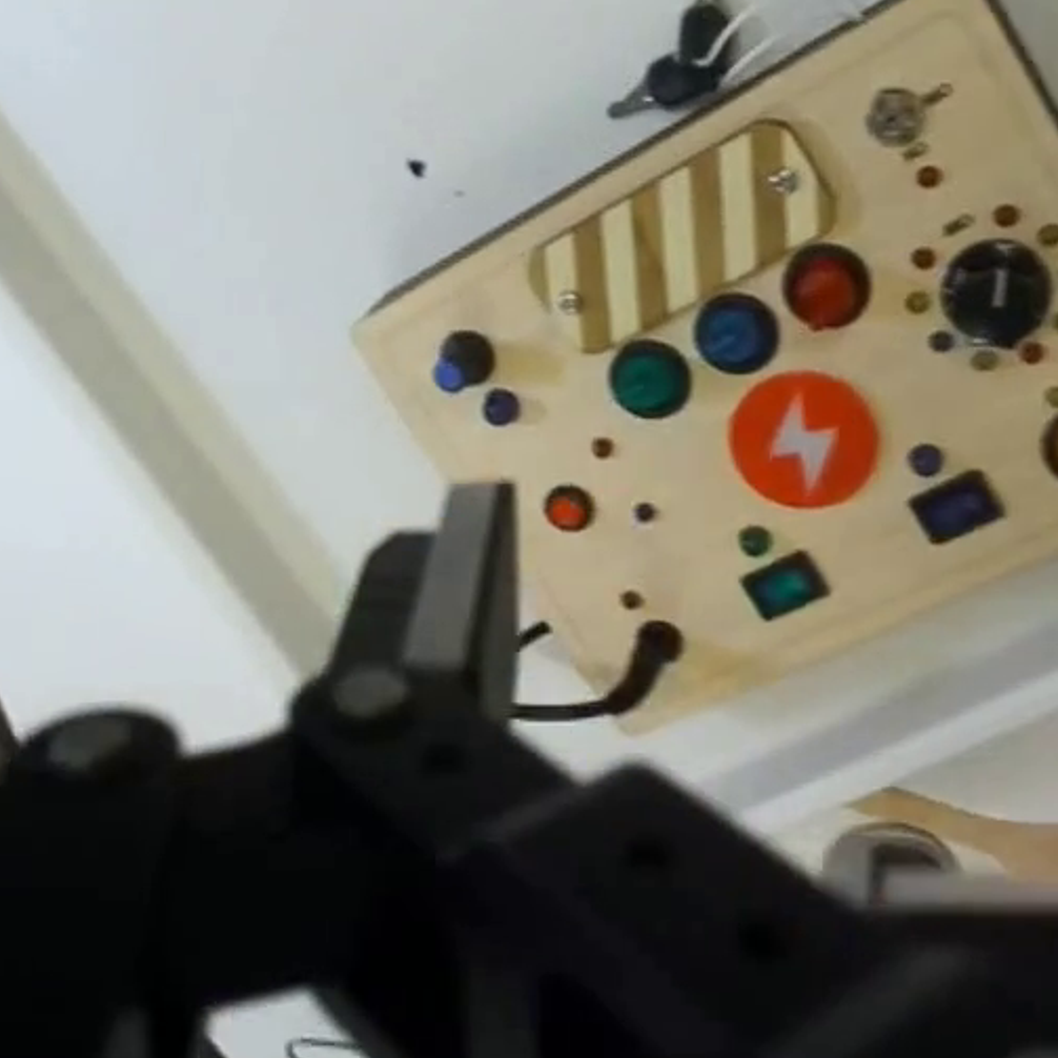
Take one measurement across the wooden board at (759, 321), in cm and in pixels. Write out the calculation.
True size ~ 15.0 cm
Opposite edges: (657, 139), (923, 612)
Size in the image = sqrt((923 - 657)**2 + (612 - 139)**2) = 543 px
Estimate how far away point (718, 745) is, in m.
0.49
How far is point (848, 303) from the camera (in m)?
0.40
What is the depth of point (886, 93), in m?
0.38
